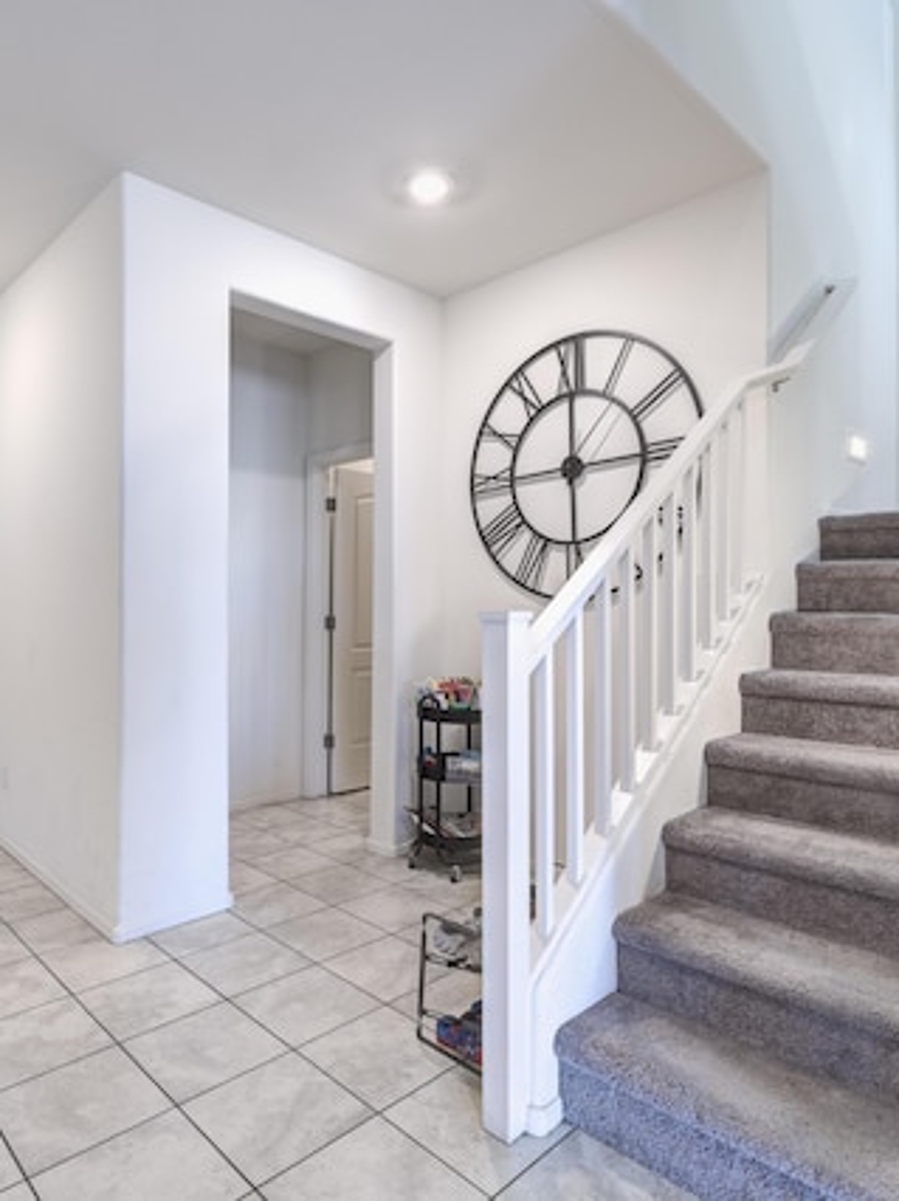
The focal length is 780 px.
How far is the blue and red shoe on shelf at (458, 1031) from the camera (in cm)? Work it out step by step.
Opposite edges: (475, 1000), (475, 1071)
True span: about 17.6 cm
Span in pixels = 1071 - 1000 = 71 px
Distance = focal length * true span / span in pixels = 780 * 17.6 / 71 = 193.4 cm
